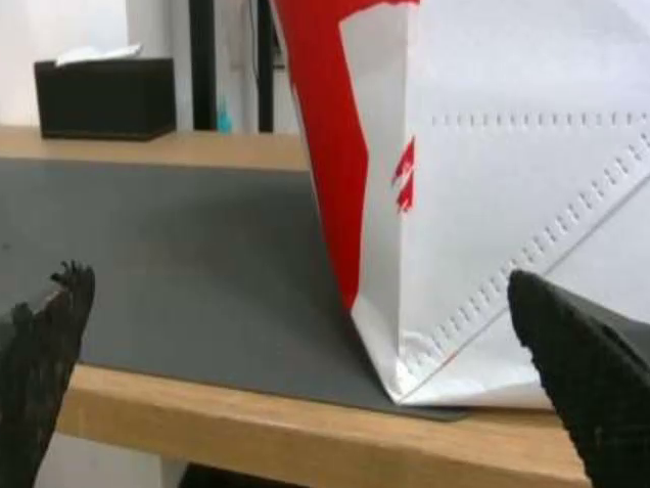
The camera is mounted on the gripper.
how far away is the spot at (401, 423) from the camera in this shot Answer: 0.254 metres
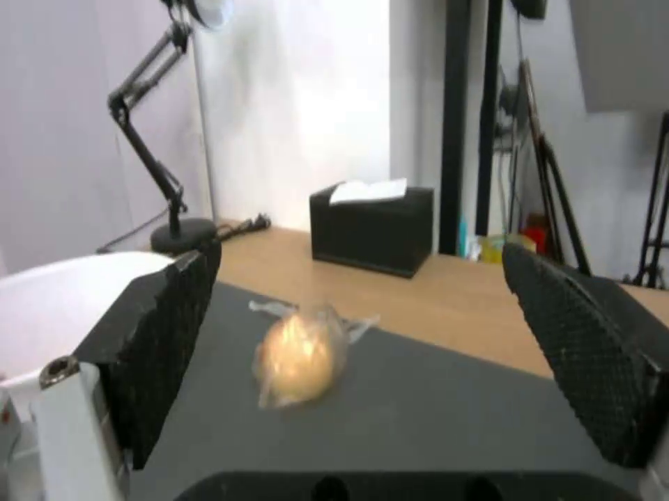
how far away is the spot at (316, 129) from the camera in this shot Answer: 0.736 metres
